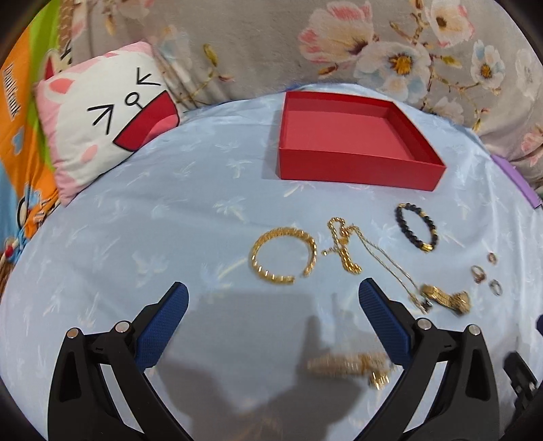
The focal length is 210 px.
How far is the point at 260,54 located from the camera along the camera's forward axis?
38.6 centimetres

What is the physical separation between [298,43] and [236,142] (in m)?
0.298

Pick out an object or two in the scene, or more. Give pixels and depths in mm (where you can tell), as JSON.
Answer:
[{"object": "open box", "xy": [356, 136], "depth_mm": 342}, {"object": "gold open cuff bangle", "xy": [283, 254]}]

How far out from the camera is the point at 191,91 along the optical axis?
0.471 metres

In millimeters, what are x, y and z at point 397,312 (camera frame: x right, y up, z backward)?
(54, -40, -72)

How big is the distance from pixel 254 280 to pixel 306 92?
0.389 meters

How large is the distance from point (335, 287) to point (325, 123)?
0.326m

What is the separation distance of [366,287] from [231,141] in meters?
0.342

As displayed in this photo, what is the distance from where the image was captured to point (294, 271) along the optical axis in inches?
6.89

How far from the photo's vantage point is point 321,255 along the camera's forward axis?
0.186 metres

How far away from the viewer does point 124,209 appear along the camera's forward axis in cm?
24.3

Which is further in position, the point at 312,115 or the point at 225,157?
the point at 312,115

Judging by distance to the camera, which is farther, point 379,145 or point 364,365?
point 379,145

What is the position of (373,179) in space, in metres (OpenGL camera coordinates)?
(0.135, 0.053, -0.251)

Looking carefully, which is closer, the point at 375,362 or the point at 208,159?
the point at 375,362

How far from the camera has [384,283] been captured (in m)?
0.159

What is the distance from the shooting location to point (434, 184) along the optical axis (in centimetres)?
23.8

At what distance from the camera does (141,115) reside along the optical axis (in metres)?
0.346
